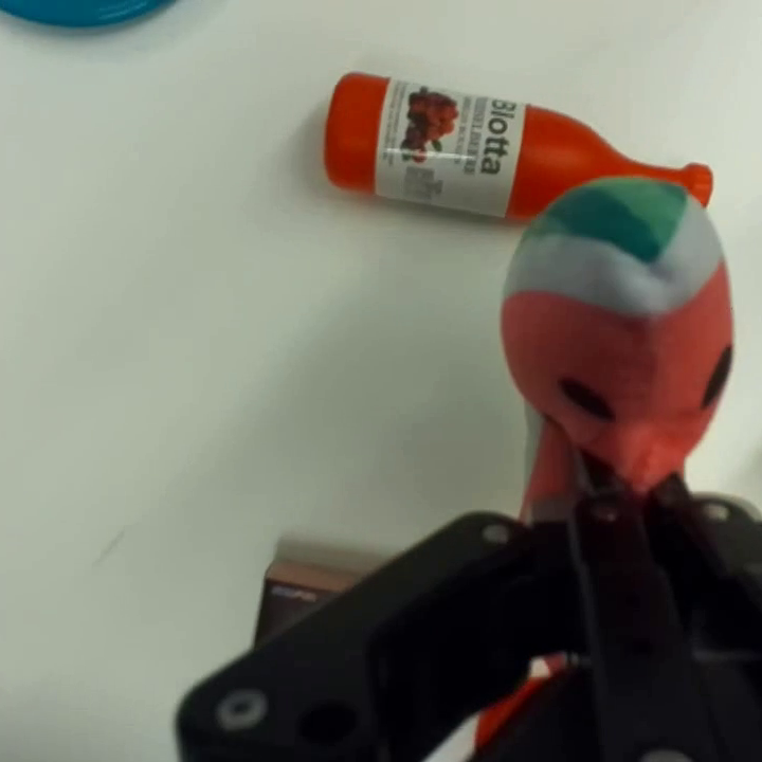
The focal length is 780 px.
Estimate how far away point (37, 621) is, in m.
0.25
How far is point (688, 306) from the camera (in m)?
0.14
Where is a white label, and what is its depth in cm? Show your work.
Position in the image: (451, 133)
Endpoints: (379, 136), (515, 161)
Size in the image = √((515 − 379)² + (161 − 136)²) = 138 px
Actual size ≈ 3.8 cm
Depth = focal length × actual size ÷ size in the image = 780 × 3.8 ÷ 138 = 21.5 cm
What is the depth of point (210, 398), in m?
0.24
